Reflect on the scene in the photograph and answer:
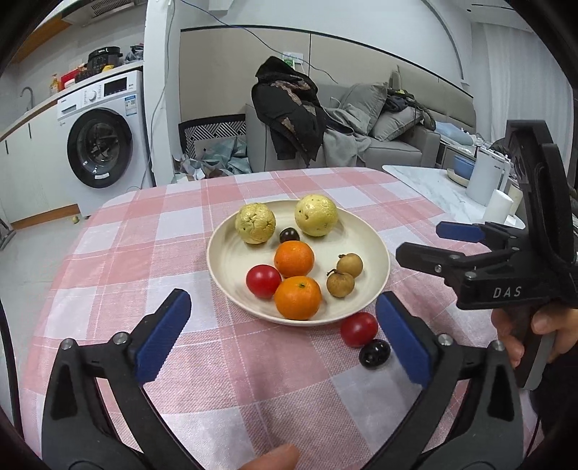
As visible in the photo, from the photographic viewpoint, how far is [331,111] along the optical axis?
1473 mm

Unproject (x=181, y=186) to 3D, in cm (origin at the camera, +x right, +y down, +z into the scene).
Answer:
(-21.6, -8.7, 43.7)

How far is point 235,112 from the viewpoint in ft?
6.002

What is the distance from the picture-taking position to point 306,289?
189 millimetres

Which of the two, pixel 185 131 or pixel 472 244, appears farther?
pixel 185 131

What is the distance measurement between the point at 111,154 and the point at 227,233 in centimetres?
139.3

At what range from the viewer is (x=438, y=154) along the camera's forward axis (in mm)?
1519

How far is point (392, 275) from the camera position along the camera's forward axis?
0.833 ft

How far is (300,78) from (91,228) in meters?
1.418

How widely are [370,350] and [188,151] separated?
77.84 inches

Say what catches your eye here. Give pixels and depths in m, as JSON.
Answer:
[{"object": "pink checked tablecloth", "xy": [253, 380], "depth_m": 0.150}, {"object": "red cherry tomato", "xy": [358, 329], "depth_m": 0.168}, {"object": "cream round plate", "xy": [224, 260], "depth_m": 0.257}]

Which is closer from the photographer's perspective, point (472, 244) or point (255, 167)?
point (472, 244)

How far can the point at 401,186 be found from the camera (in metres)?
0.504

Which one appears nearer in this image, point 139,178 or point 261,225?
point 261,225

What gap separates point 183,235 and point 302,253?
184 mm

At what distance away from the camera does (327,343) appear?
18.2 cm

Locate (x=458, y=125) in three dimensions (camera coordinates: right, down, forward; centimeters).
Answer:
(274.1, -158.0, 236.8)

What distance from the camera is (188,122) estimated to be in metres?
1.651
